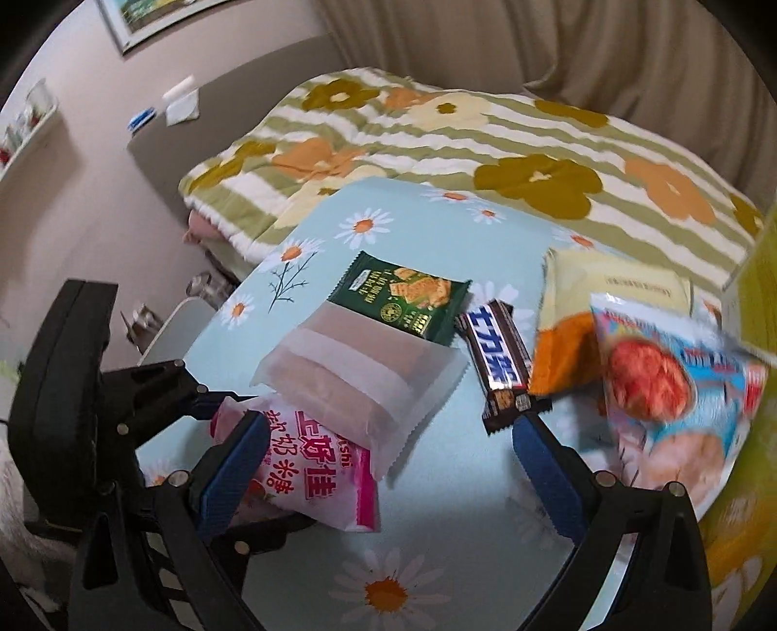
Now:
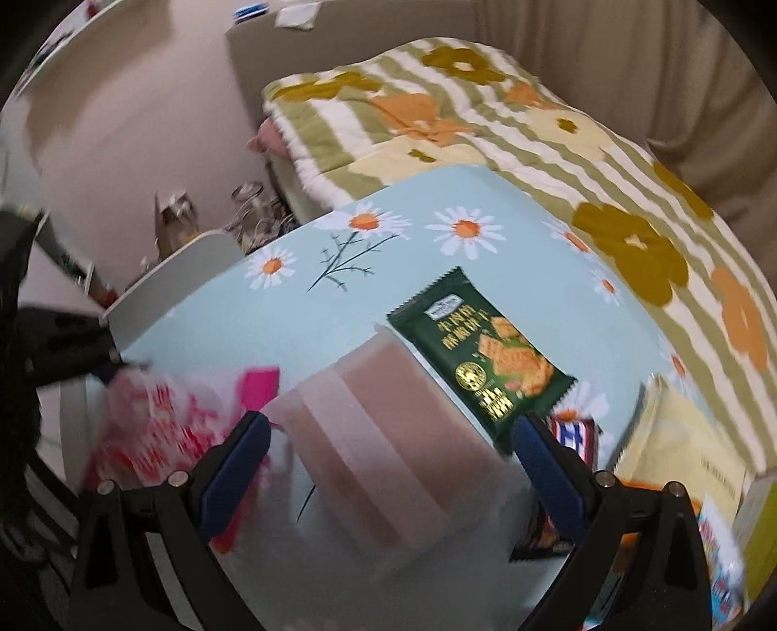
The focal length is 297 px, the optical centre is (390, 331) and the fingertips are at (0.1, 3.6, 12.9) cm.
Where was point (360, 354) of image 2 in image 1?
[315, 316]
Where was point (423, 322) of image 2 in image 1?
[349, 295]
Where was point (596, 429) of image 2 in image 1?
[503, 306]
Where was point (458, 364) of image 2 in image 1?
[380, 308]
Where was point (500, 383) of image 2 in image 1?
[413, 307]
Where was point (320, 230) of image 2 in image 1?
[263, 272]
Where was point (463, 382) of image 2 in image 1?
[387, 318]
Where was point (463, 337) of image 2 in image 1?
[377, 291]
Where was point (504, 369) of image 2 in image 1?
[413, 297]
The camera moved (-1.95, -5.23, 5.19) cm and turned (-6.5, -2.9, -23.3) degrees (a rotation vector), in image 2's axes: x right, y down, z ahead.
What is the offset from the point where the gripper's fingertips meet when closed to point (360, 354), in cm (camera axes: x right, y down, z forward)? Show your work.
In image 1: (315, 316)
Lens distortion: small
Without the rotation = (315, 316) rotated by (6.5, 2.9, 23.3) degrees = (348, 257)
Shift in y = 257 - 354 = -97 px
Pixels from centre = 257 - 331 = -74 px
Depth = (focal length * move down - pixels from centre * move ahead) / shift = (297 * (-5.23) - (-74) * 5.19) / (-97) = (-1553.31 - (-384.06)) / (-97) = -1169.25 / (-97) = 12.1 cm
Right of the camera = (x - centre x) * depth / focal length = (360 - 390) * 12.1 / 297 = -1.2 cm
Down from the camera = (y - centre y) * depth / focal length = (354 - 331) * 12.1 / 297 = 0.9 cm
Offset = (right, down, depth) - fingertips = (-1.2, 0.9, 12.1) - (0.1, 3.6, 12.9) = (-1.3, -2.7, -0.8) cm
Between the fingers? no
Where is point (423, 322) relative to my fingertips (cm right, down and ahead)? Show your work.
In image 1: (349, 295)
Lens distortion: small
Without the rotation = (349, 295) rotated by (6.5, 2.9, 23.3) degrees = (388, 251)
Shift in y = 251 - 322 = -71 px
Pixels from centre = 251 - 331 = -80 px
Depth = (focal length * move down - pixels from centre * move ahead) / shift = (297 * (-5.23) - (-80) * 5.19) / (-71) = (-1553.31 - (-415.2)) / (-71) = -1138.11 / (-71) = 16.0 cm
Right of the camera = (x - centre x) * depth / focal length = (423 - 390) * 16.0 / 297 = 1.8 cm
Down from the camera = (y - centre y) * depth / focal length = (322 - 331) * 16.0 / 297 = -0.5 cm
Offset = (right, down, depth) - fingertips = (1.8, -0.5, 16.0) - (0.1, 3.6, 12.9) = (1.7, -4.1, 3.1) cm
Between the fingers? no
